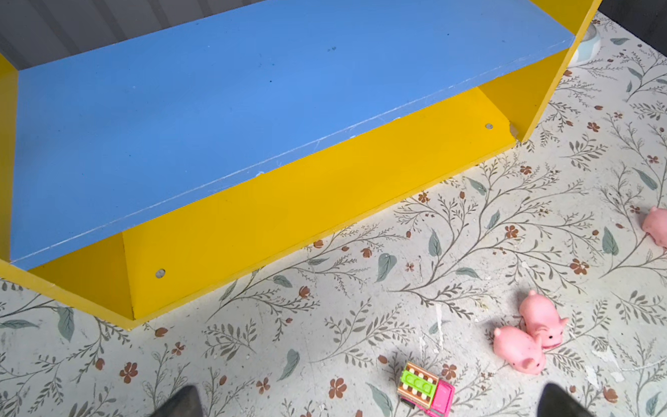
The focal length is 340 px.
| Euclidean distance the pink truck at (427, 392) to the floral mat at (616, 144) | 0.395 meters |
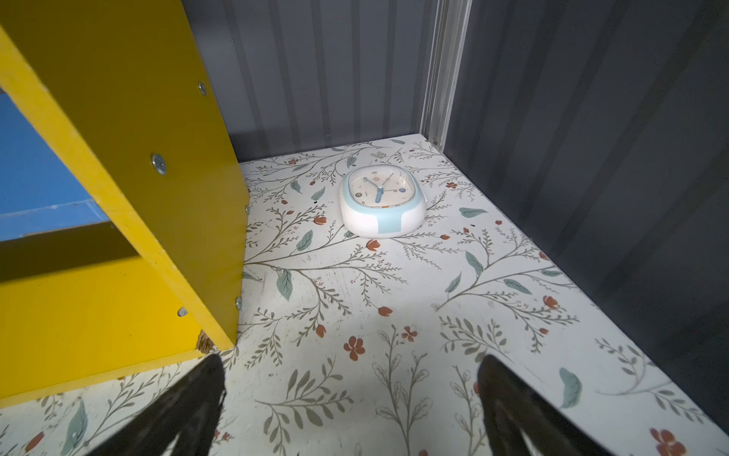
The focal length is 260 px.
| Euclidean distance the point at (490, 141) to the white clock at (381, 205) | 0.215 meters |
